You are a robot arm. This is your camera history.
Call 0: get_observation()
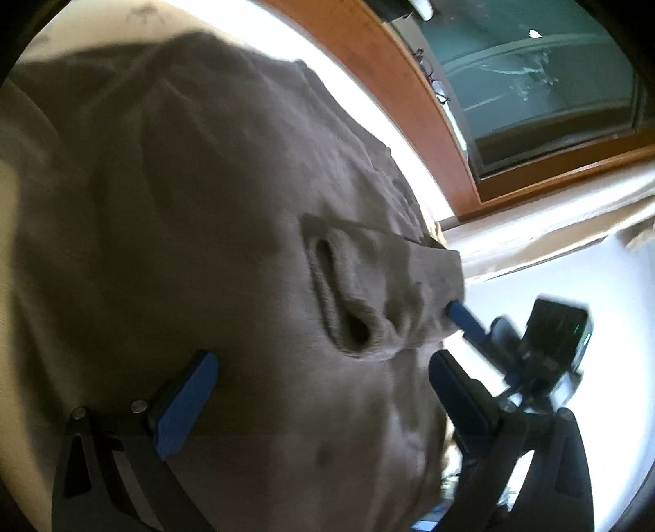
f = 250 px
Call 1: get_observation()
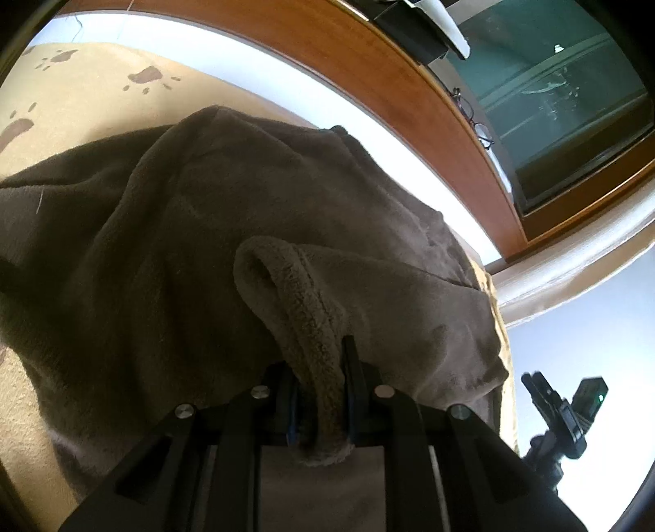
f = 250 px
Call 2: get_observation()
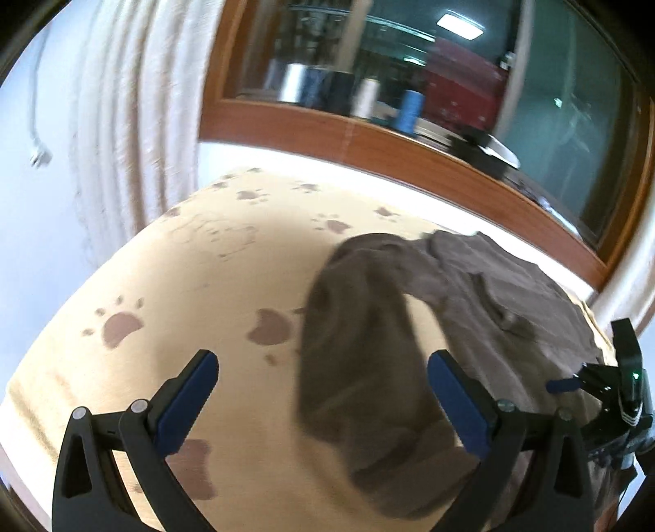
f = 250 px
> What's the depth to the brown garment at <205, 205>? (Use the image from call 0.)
around 5.0 in
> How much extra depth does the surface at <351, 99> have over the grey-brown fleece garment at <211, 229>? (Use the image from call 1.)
around 6.9 in
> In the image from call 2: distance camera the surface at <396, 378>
around 6.6 in
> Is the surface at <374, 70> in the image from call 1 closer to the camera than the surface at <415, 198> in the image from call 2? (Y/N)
Y
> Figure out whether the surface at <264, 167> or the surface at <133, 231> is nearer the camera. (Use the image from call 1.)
the surface at <133, 231>
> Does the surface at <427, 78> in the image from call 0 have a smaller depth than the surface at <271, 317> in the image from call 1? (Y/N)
N
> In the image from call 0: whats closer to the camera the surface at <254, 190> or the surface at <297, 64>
the surface at <254, 190>
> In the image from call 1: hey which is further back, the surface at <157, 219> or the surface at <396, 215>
the surface at <396, 215>
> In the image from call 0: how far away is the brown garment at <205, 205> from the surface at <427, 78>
around 19.9 in
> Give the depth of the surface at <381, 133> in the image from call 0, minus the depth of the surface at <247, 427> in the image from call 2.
13.3 in
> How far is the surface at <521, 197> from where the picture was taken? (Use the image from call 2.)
around 19.1 in
